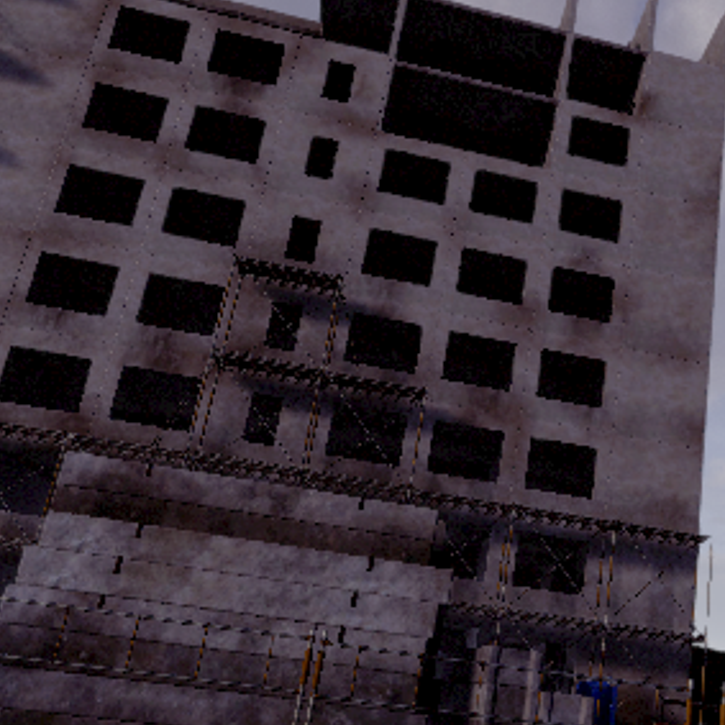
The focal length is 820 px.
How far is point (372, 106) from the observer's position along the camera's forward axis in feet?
128

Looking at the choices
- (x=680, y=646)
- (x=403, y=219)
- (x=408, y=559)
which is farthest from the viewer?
(x=403, y=219)

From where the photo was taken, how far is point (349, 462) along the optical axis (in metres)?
32.8

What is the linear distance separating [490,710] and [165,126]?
34452 mm

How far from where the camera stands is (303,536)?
9341 mm

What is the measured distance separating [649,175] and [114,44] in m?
24.5

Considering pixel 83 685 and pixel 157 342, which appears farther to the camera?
pixel 157 342

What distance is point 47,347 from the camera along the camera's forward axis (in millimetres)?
34725

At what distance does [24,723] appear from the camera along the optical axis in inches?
319

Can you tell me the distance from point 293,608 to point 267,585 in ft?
1.15

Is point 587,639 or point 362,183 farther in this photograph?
point 362,183

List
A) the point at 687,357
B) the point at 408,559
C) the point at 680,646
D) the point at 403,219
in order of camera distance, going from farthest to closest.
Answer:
the point at 403,219 > the point at 687,357 > the point at 680,646 > the point at 408,559

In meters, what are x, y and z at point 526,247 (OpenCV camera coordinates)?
(7.41, -5.03, 36.40)

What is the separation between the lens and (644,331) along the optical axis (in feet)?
114

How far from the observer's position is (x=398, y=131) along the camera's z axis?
44.3 m

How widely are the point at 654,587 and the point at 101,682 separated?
27158 millimetres

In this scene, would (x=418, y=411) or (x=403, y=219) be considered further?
(x=403, y=219)

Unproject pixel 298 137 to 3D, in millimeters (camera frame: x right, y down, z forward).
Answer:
(-2274, -9473, 38359)

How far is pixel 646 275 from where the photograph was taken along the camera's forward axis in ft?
118

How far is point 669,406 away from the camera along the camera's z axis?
33553 mm

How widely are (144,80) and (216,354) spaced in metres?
13.6

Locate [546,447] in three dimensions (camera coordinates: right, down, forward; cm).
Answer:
(826, 372, 3544)

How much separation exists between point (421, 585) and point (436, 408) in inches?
995
